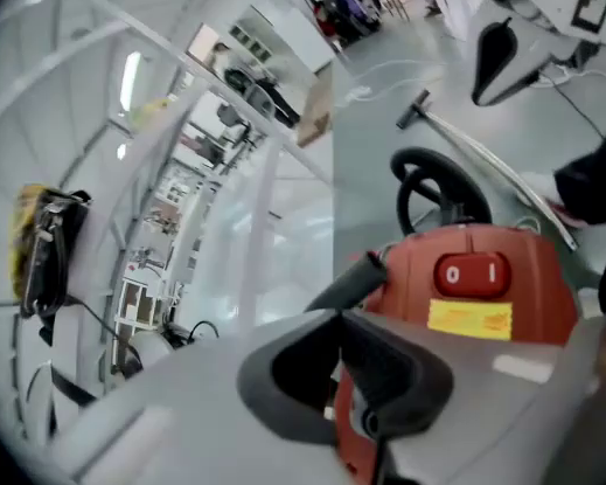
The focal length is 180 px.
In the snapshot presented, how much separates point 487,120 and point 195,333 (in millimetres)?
1313

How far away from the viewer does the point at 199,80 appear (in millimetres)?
442

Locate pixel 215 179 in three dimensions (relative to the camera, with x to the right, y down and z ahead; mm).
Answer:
(-562, -382, 1040)

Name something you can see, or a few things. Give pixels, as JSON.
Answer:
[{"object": "wand", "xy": [500, 164]}]

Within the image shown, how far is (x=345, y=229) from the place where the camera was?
713 millimetres

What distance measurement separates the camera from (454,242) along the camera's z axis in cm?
11.6

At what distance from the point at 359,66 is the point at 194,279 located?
2246mm

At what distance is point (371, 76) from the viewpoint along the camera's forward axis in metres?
0.989

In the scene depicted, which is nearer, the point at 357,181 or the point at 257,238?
the point at 257,238

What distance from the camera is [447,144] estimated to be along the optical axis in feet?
1.569

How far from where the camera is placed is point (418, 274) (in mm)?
130

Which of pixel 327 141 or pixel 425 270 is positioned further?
pixel 327 141

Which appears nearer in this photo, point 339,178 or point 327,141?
point 339,178

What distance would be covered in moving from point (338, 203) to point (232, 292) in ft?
1.869

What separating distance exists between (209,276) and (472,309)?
687 mm

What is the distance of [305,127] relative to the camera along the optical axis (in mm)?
1761

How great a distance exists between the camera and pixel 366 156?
76.0 cm

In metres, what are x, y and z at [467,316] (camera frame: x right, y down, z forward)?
(0.118, 0.059, 0.093)
